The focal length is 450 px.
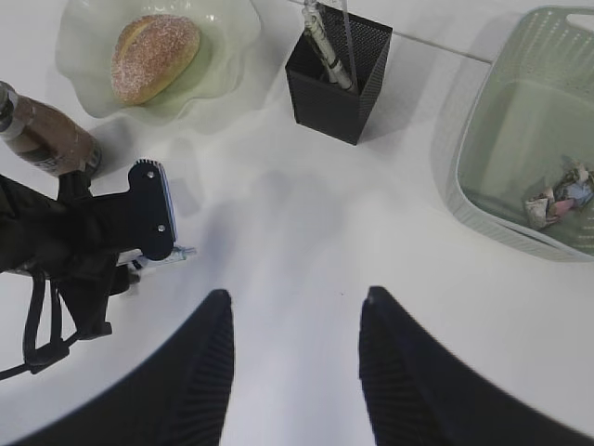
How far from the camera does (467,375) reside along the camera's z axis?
0.256 ft

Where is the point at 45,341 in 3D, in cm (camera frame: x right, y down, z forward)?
(-25.5, 13.7, 46.1)

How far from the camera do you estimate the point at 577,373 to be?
1.337ft

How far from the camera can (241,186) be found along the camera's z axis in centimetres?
48.5

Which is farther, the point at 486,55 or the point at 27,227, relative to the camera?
the point at 486,55

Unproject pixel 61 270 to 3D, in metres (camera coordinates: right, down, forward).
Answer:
(-0.157, 0.043, 0.303)

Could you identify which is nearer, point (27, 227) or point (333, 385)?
point (27, 227)

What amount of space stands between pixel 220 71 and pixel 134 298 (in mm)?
265

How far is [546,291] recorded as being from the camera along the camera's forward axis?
1.405ft

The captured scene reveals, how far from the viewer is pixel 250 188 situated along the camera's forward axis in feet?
1.585

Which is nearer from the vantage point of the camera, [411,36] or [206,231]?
[206,231]

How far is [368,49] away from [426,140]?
11.6 cm

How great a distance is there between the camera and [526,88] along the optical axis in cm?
48.4

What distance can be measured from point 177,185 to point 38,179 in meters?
0.158

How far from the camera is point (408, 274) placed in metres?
0.444

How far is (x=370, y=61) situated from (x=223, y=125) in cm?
17.4

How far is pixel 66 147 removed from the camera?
1.459ft

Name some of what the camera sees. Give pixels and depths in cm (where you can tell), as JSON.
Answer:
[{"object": "coffee bottle", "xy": [47, 138], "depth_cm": 42.2}, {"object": "pale green plate", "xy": [231, 57], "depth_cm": 52.0}, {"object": "green basket", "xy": [464, 185]}, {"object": "bread", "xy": [155, 57], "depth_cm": 46.8}, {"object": "black pen holder", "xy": [323, 108], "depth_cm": 43.4}, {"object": "ruler", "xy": [350, 46], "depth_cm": 42.9}]
